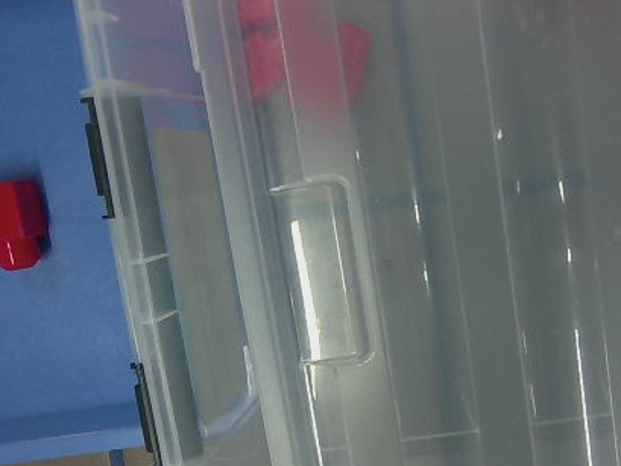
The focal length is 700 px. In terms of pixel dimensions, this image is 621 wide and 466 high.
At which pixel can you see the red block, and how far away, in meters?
(6, 217), 0.467 meters

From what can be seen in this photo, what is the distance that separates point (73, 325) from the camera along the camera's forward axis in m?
0.495

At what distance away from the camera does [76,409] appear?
19.72 inches

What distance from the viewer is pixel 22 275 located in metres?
0.495

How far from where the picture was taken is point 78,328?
0.495 metres

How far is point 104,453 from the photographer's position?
50.2 centimetres

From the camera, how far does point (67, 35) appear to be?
1.554ft

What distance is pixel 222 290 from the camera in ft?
1.277
